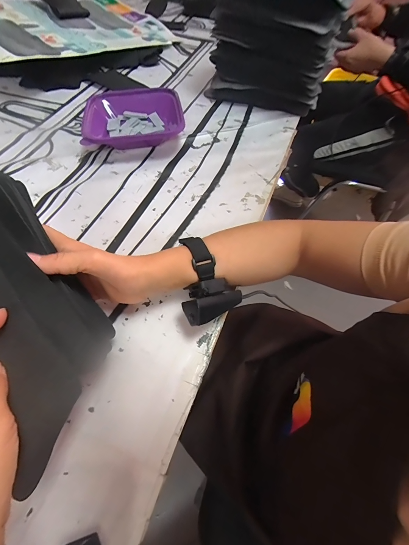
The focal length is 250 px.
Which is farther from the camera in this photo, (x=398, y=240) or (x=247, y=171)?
(x=247, y=171)

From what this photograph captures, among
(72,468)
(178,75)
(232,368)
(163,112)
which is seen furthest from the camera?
(178,75)

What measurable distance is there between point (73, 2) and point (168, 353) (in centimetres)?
94.4

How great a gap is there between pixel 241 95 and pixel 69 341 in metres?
0.56

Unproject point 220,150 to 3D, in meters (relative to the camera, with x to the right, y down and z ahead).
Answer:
(0.031, -0.238, 0.483)

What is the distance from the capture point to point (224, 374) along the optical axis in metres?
0.42

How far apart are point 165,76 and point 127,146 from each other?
30.8 centimetres

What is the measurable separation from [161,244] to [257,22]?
0.41 m

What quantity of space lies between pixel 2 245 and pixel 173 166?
335 mm

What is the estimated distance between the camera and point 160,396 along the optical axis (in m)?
0.27

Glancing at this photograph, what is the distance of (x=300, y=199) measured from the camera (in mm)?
1201

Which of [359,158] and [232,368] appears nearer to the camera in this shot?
[232,368]

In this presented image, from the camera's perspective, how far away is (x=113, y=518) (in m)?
0.22

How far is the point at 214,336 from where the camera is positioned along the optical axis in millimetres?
304

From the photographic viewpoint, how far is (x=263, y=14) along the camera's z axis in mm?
406

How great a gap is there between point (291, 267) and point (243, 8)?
455 millimetres

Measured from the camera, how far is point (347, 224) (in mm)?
302

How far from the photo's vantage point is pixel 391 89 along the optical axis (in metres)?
0.65

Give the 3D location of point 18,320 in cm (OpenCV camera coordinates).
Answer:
(-16.0, 4.2, 21.4)

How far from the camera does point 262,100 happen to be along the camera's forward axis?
528 mm

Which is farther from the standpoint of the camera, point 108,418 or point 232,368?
point 232,368

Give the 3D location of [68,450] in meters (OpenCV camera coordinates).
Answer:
(-0.134, 0.176, 0.245)

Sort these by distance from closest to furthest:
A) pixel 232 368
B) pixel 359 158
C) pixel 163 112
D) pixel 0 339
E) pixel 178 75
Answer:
pixel 0 339 < pixel 232 368 < pixel 163 112 < pixel 178 75 < pixel 359 158
